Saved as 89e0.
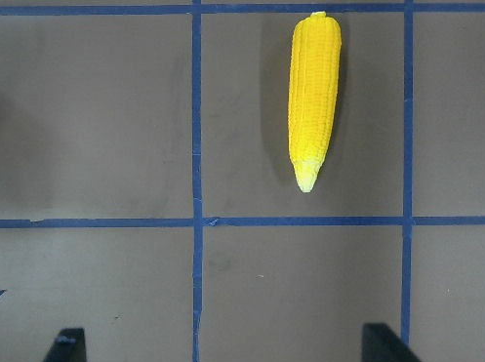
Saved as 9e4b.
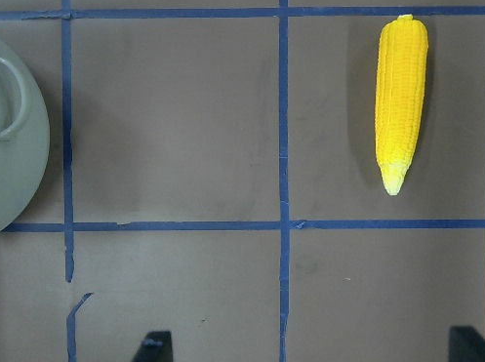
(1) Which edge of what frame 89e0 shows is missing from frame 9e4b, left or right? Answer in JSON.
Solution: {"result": "right"}
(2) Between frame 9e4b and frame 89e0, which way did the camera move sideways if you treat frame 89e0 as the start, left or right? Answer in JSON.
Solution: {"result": "left"}
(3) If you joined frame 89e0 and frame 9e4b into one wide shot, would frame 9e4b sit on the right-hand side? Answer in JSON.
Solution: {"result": "no"}
